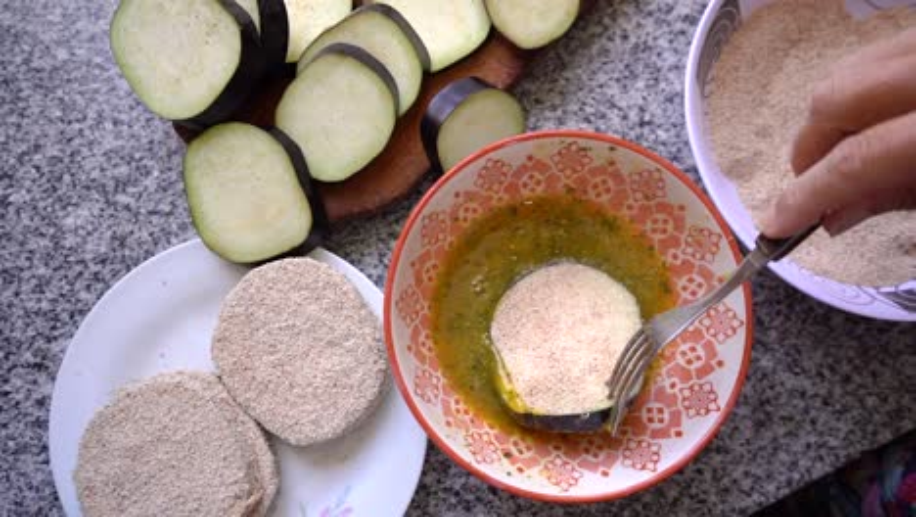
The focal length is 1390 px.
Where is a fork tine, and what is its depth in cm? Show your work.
Position in the image: (629, 388)
Opposite edges: (611, 435), (648, 343)
Size in the image = sqrt((648 - 611)^2 + (435 - 343)^2) = 99 px
Real size ≈ 4.3 cm
Depth = focal length * real size / size in the image = 1390 * 4.3 / 99 = 60.4 cm
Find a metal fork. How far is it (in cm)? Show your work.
Position in the image: (684, 320)
Opposite edges: (609, 388), (819, 226)
Size in the image = sqrt((819 - 609)^2 + (388 - 226)^2) = 265 px
Real size ≈ 11.4 cm
Depth = focal length * real size / size in the image = 1390 * 11.4 / 265 = 59.8 cm
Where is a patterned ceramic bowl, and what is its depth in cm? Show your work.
Position in the image: (680, 371)
Opposite edges: (511, 140), (641, 488)
Size in the image = sqrt((641 - 511)^2 + (488 - 140)^2) = 371 px
Real size ≈ 16.6 cm
Depth = focal length * real size / size in the image = 1390 * 16.6 / 371 = 62.2 cm
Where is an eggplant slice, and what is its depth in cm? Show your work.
Position in the image: (249, 194)
Opposite edges: (202, 134), (292, 249)
Size in the image = sqrt((292 - 202)^2 + (249 - 134)^2) = 146 px
Real size ≈ 6.7 cm
Depth = focal length * real size / size in the image = 1390 * 6.7 / 146 = 63.8 cm
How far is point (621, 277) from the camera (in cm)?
64.3
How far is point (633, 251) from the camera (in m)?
0.643
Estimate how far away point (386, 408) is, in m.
0.631
